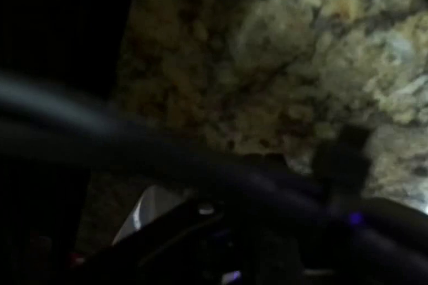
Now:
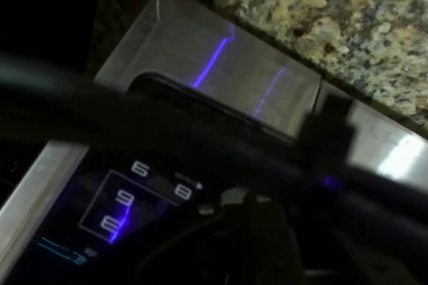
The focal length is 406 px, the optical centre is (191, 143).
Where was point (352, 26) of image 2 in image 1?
hidden
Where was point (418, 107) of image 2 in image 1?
out of view
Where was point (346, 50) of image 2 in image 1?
hidden
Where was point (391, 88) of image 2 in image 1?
hidden
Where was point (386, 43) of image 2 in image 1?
hidden
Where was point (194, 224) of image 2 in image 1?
on the gripper
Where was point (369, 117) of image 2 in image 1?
out of view
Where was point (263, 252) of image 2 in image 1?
on the gripper
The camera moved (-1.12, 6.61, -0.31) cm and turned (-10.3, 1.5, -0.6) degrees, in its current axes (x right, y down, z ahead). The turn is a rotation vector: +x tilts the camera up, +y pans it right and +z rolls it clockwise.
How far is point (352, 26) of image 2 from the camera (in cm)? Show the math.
In image 1: hidden, so can't triangulate
Depth ≈ 21.2 cm
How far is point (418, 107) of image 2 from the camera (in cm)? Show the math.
In image 1: out of view, so can't triangulate
Depth ≈ 23.8 cm
